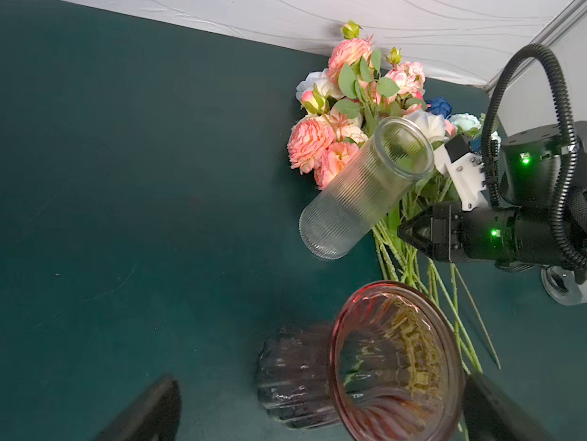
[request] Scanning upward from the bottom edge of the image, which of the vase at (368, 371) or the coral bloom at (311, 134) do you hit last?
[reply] the coral bloom
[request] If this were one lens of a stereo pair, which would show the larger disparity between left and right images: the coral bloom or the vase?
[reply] the vase
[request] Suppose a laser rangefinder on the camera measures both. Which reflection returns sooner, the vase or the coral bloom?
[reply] the vase
